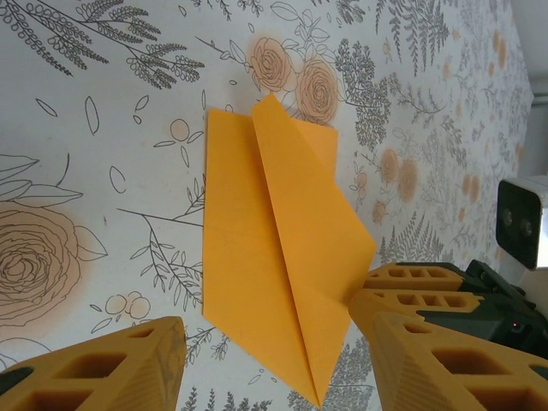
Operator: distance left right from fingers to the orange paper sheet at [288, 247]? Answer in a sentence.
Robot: The side offset from the fingertips to the orange paper sheet works out to 0.007m right.
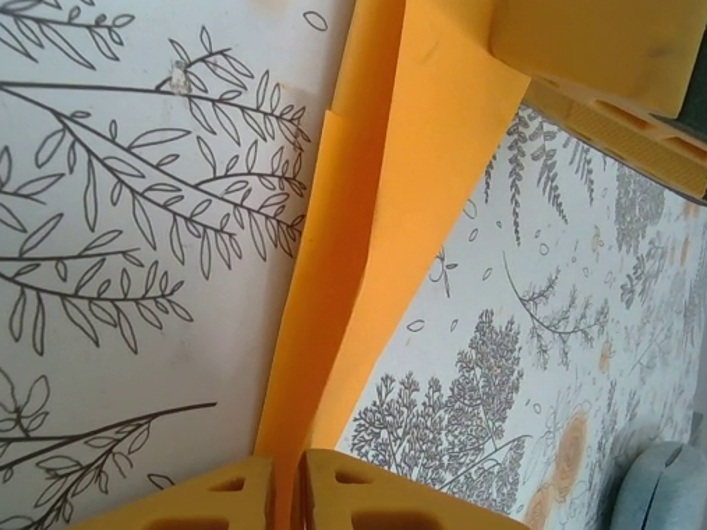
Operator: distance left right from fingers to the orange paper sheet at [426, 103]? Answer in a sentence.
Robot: The side offset from the fingertips to the orange paper sheet works out to 0.026m right.
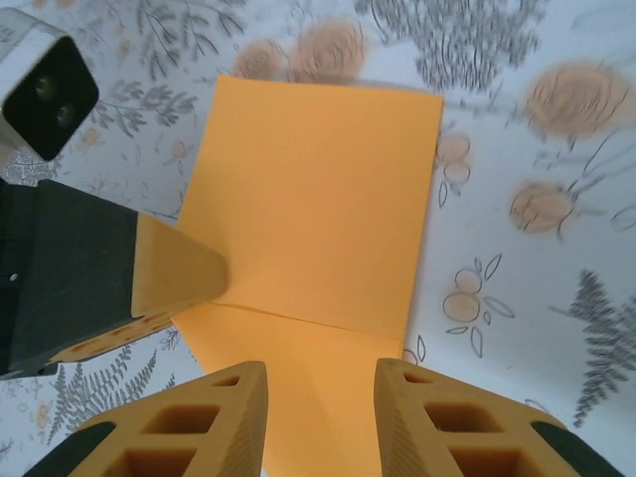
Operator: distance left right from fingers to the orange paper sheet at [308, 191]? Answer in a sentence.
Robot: The side offset from the fingertips to the orange paper sheet works out to 0.005m left.
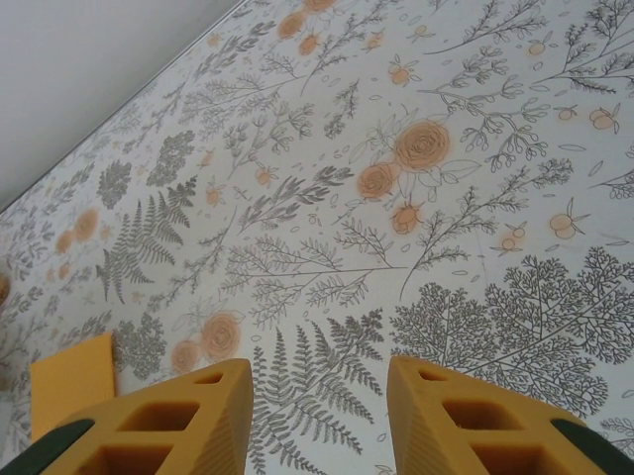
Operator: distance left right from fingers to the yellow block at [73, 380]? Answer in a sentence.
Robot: The side offset from the fingertips to the yellow block at [73, 380] works out to 0.242m left.
